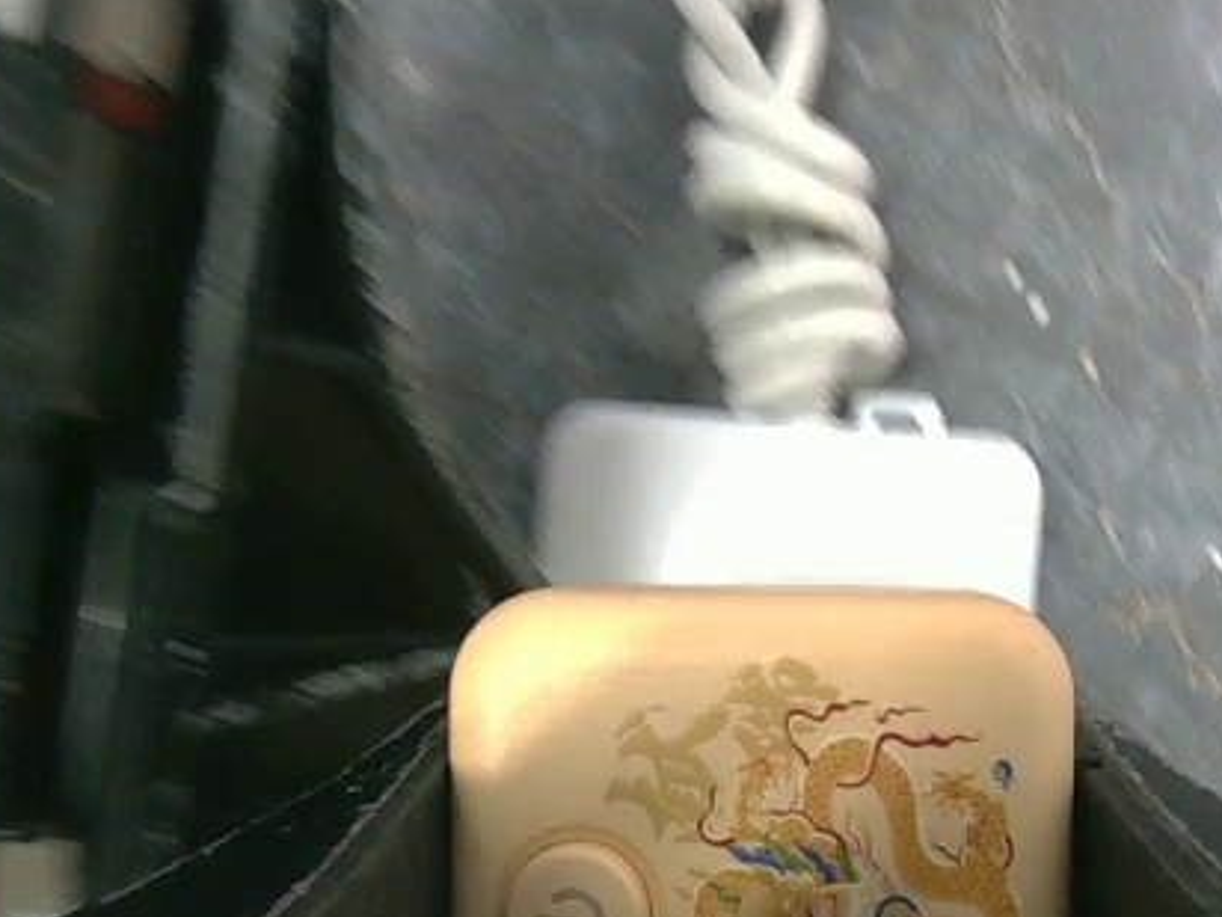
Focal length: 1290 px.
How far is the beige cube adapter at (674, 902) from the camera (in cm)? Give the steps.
True span: about 5.3 cm
Opposite edges: (454, 899), (1065, 910)
Span in pixels = sqrt((1065 - 454)^2 + (910 - 899)^2) = 611 px
Distance from the camera = focal length * true span / span in pixels = 1290 * 5.3 / 611 = 11.2 cm
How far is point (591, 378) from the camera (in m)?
0.23
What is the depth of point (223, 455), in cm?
12.0
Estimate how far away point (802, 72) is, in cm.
21.7
